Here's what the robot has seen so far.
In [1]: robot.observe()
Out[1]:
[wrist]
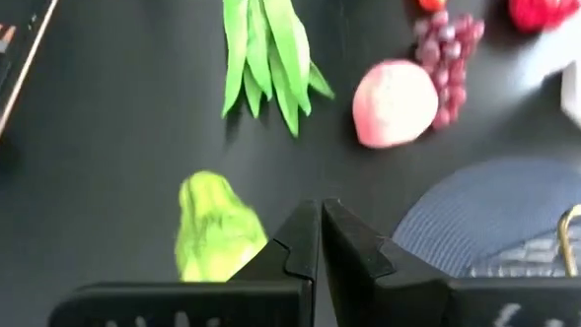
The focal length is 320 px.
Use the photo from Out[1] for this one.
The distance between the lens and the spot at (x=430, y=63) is thirteen inches.
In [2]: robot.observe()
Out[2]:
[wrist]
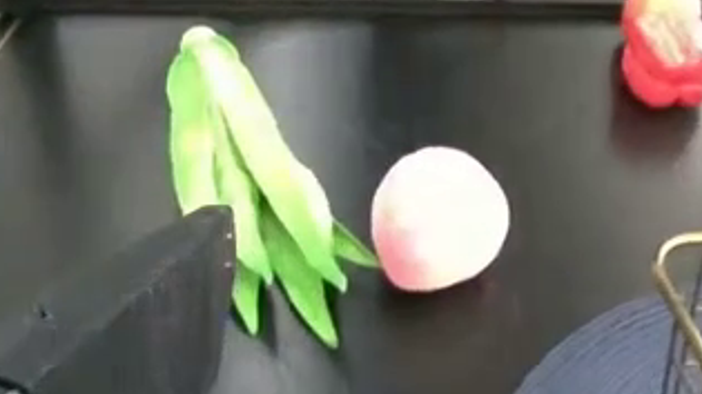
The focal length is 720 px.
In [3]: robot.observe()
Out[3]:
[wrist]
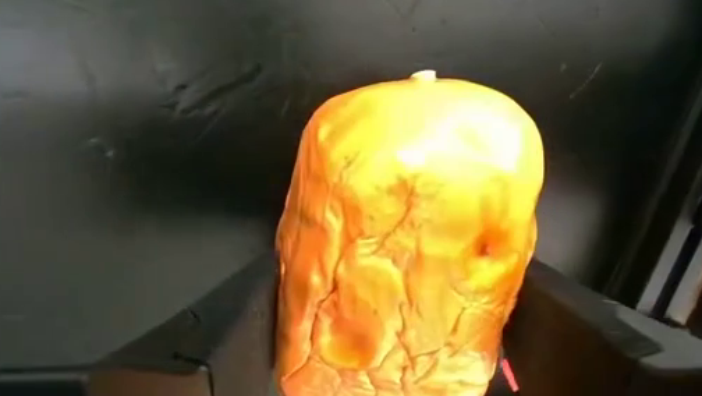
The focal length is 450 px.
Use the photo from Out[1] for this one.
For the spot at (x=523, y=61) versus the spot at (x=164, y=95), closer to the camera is the spot at (x=164, y=95).
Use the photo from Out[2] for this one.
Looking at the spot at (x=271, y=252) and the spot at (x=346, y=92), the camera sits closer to the spot at (x=271, y=252).
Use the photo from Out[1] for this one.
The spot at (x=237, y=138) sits twelve inches from the camera.
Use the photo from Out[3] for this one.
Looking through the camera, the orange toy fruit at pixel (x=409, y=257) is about three inches away.
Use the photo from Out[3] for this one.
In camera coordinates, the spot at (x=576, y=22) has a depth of five inches.
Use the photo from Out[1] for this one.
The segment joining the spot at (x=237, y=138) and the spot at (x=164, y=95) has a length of three inches.
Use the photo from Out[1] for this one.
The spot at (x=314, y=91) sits thirteen inches from the camera.
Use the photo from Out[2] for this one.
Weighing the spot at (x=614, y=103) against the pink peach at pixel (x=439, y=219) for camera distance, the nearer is the pink peach at pixel (x=439, y=219).
